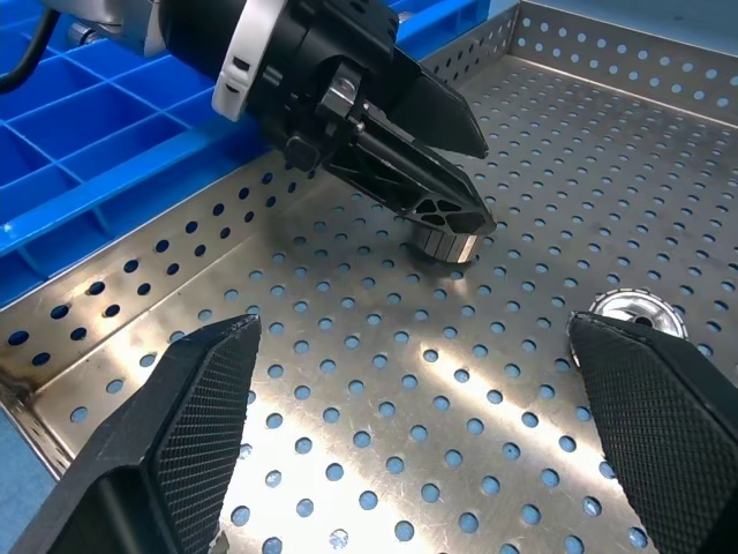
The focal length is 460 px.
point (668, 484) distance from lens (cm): 7
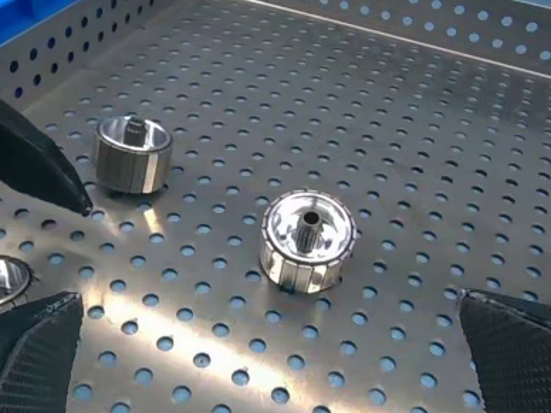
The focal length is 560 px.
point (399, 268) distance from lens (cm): 26
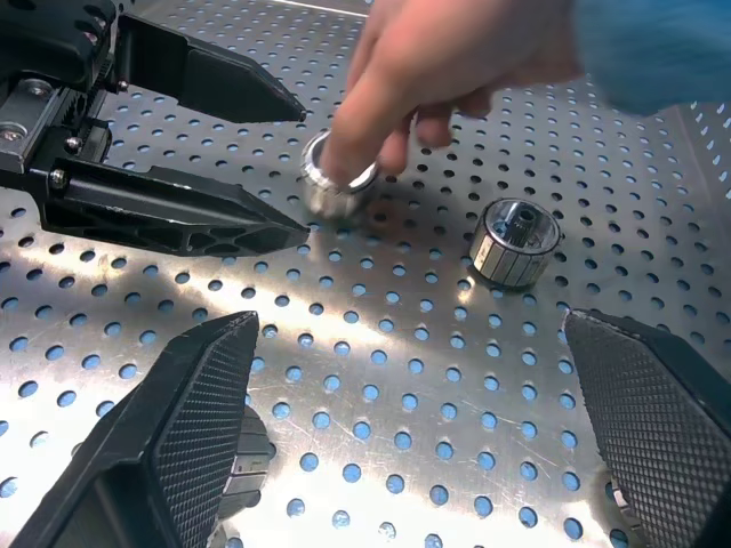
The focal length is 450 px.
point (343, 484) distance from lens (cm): 15
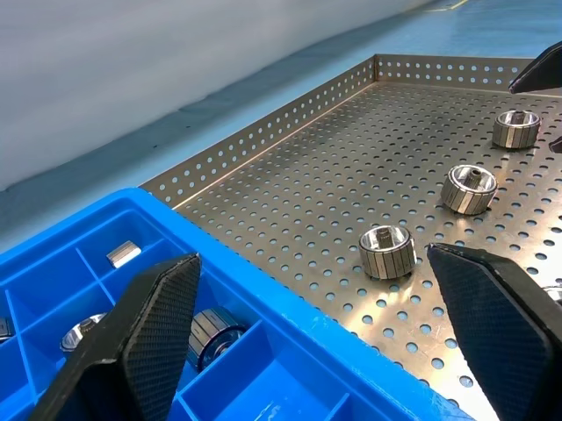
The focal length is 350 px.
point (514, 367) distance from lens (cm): 7
